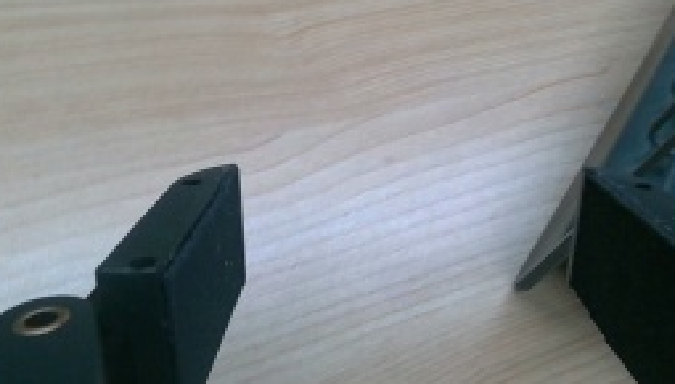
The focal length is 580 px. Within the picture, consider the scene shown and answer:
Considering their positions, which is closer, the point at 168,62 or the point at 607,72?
the point at 168,62

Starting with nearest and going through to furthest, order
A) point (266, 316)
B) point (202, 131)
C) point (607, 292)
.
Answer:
point (607, 292) → point (266, 316) → point (202, 131)

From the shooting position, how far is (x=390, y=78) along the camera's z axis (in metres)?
0.24

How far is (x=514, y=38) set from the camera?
0.857 feet

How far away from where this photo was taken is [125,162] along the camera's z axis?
201mm

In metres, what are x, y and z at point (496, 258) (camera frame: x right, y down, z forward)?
(0.056, 0.023, 0.203)

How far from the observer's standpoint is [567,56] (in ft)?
0.85

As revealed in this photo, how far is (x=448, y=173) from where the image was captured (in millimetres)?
218

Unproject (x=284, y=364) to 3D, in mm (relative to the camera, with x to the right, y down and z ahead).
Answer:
(-16, 52, 175)

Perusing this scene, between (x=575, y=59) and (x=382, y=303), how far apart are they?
0.15m

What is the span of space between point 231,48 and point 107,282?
0.18 meters

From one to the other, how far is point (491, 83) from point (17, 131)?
0.604ft

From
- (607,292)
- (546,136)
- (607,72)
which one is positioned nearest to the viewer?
(607,292)

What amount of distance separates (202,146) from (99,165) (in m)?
0.04

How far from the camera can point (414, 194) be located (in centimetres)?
21.2

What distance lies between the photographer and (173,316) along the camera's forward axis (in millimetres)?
69

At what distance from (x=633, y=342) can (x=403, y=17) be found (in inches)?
8.06

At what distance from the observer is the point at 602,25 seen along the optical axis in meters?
0.28

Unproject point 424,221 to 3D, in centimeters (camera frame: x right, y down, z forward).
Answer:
(3.2, 1.0, 20.7)

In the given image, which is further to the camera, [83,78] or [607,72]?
[607,72]

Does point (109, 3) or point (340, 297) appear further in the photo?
point (109, 3)

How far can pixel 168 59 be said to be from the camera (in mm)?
226

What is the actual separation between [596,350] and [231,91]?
0.16 metres
